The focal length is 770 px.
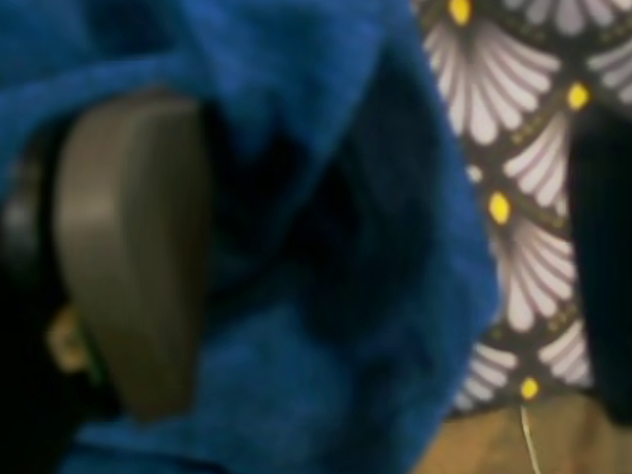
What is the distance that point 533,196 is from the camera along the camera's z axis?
0.486 ft

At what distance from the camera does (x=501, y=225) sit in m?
0.15

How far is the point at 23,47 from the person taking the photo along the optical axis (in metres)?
0.11

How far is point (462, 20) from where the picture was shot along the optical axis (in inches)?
5.40

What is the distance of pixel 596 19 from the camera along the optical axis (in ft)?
0.44

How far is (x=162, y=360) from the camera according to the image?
8.7cm

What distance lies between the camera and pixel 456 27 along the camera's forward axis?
0.452ft

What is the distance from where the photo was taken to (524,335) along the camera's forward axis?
0.15 meters
